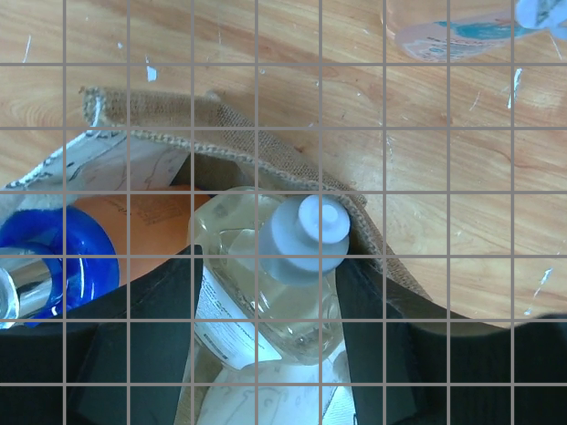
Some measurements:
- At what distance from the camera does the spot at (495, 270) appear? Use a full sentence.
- The camera is separated from the spot at (495, 270) by 0.27 m.
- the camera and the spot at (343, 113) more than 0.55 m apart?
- no
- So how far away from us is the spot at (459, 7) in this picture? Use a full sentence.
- The spot at (459, 7) is at a depth of 0.14 m.
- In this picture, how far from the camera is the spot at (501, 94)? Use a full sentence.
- The range from the camera to the spot at (501, 94) is 0.24 m.
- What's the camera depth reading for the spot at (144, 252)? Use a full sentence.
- The depth of the spot at (144, 252) is 0.16 m.
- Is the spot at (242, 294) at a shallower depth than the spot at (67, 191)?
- no
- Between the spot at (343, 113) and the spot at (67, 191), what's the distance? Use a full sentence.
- The spot at (67, 191) lies at a distance from the spot at (343, 113) of about 0.18 m.
